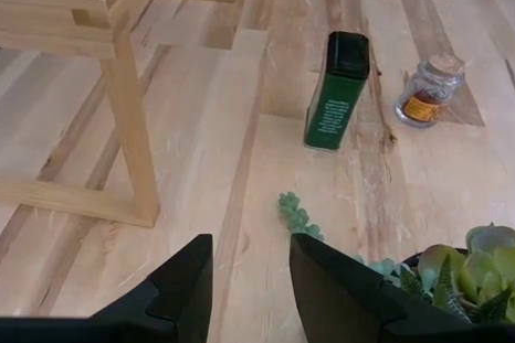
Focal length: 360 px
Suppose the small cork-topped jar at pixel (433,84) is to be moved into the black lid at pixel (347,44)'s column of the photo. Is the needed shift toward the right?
no
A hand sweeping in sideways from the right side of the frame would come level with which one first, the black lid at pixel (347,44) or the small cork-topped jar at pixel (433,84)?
the small cork-topped jar
